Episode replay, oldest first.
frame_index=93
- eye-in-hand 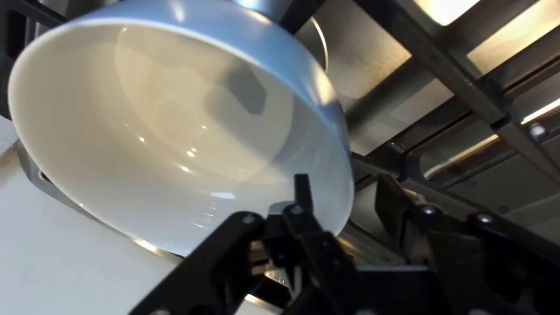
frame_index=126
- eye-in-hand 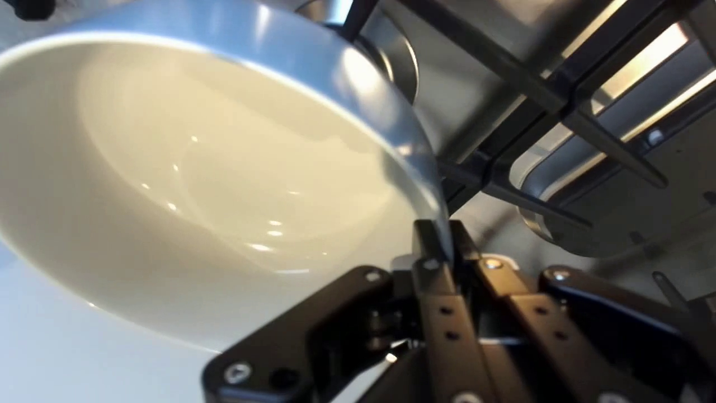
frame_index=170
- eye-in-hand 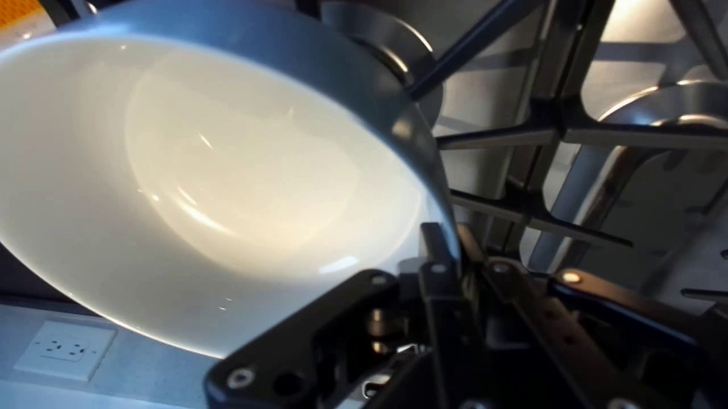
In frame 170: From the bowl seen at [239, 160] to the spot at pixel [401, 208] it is 81 mm.
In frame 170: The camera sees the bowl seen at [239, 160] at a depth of 198 mm.
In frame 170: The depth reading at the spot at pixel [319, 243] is 229 mm.
